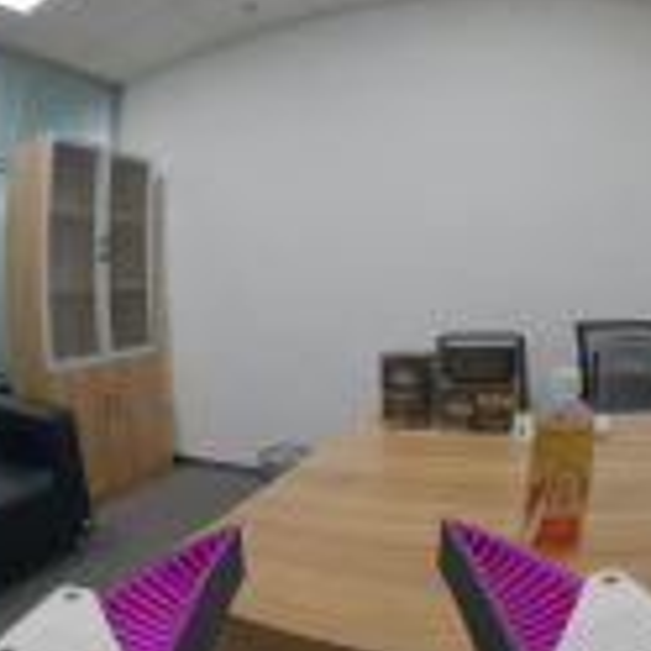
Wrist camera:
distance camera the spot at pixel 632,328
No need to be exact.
About 5 feet.
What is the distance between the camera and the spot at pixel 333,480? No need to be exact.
About 2 feet.
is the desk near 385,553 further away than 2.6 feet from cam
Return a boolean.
False
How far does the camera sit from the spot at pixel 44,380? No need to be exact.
About 6 feet.
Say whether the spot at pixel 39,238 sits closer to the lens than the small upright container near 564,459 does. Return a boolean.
False
